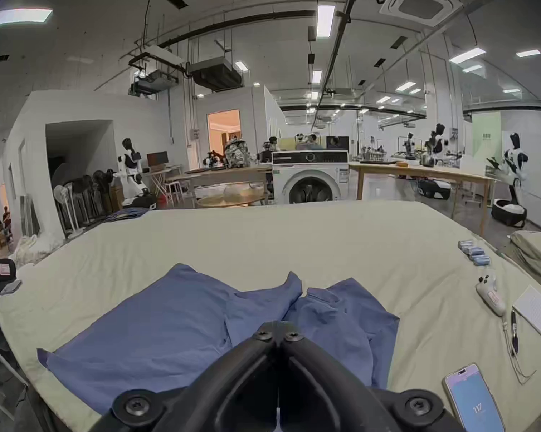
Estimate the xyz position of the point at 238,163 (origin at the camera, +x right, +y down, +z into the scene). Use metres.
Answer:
(-0.284, -0.478, 1.784)

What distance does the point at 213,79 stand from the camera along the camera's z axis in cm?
486.9

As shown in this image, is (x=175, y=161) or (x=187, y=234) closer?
(x=187, y=234)

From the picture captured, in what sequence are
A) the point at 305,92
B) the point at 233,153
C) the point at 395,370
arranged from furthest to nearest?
the point at 305,92 → the point at 233,153 → the point at 395,370

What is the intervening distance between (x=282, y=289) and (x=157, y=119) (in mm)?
6880

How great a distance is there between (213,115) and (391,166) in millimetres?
6460

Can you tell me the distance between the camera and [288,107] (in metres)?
8.10

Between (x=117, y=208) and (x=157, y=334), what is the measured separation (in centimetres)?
520.0

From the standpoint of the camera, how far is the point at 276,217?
91.5 centimetres

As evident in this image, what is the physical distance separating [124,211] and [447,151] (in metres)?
4.98

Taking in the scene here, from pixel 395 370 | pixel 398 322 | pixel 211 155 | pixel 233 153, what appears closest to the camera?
pixel 395 370

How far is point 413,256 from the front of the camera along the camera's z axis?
487 mm

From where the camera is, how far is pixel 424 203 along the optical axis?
141.45 inches

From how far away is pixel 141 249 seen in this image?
2.237ft

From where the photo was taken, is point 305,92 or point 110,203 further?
point 305,92

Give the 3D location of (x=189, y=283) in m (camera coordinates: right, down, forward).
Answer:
(-0.202, 0.165, 0.460)

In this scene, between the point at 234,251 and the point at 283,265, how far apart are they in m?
0.18

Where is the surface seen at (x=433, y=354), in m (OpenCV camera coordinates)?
(0.261, 0.216, 0.201)

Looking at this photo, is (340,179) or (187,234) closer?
(187,234)

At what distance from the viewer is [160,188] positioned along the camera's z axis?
14.260ft

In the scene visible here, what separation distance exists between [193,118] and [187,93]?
2.999ft

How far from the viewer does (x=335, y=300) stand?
0.33 meters

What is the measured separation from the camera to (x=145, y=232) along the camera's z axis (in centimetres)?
84.8
